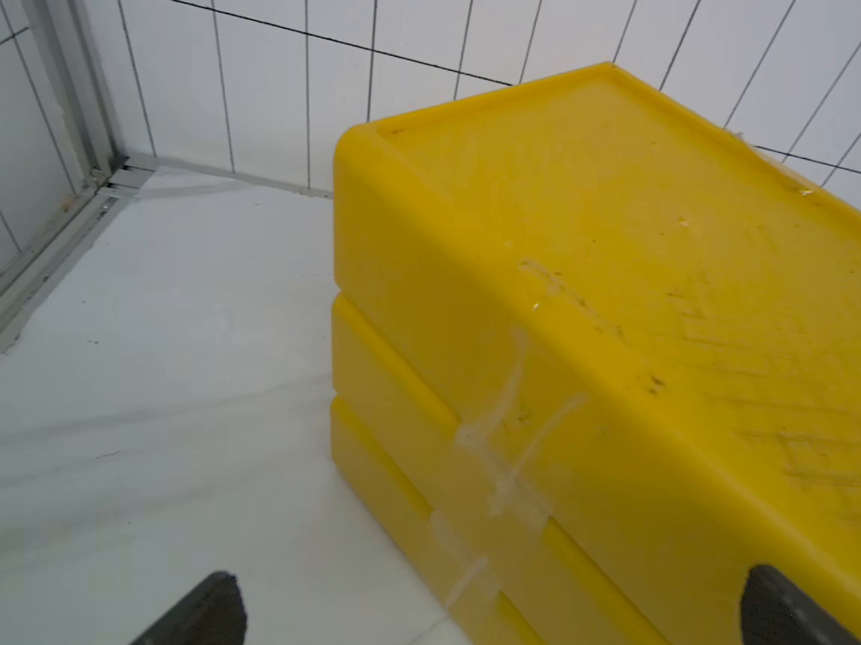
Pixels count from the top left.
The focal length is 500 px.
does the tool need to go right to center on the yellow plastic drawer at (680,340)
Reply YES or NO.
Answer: YES.
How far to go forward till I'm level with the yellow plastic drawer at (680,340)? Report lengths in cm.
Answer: 6.8 cm.
